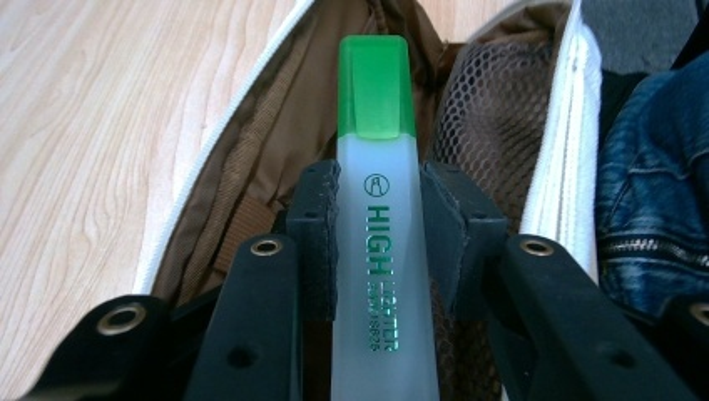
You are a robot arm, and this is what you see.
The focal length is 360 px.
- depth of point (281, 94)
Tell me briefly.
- Somewhere near 0.124 m.
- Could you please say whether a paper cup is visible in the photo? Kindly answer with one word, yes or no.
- No
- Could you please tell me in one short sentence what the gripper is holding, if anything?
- The gripper is holding a highlighter with a green cap.
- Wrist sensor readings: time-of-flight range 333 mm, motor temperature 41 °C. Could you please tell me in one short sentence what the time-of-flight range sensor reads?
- The time-of-flight range sensor reads 333 mm.
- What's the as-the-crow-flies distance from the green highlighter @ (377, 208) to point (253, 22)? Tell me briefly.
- approx 0.238 m
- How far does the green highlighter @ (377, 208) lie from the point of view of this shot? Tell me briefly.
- 0.088 m or so.
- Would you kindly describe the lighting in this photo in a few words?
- Fairly dim, with a brighter tabletop.
